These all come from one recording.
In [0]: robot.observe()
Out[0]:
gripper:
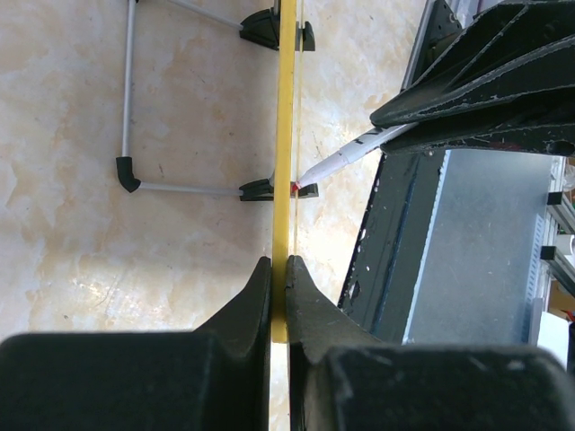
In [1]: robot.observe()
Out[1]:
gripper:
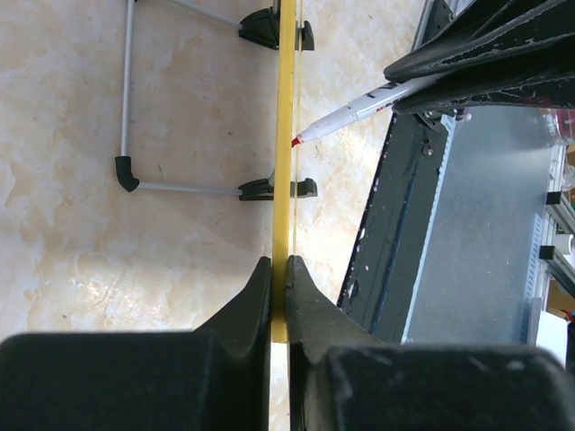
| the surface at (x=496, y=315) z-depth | 65.9 cm |
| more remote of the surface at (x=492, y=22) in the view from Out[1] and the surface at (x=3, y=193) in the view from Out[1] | the surface at (x=3, y=193) in the view from Out[1] |
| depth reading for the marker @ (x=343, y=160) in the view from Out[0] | 20.1 cm |
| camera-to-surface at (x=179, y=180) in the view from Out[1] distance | 30.5 cm |
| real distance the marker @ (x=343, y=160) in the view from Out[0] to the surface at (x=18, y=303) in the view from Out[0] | 21.4 cm |
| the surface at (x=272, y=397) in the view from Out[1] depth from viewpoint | 8.0 cm |
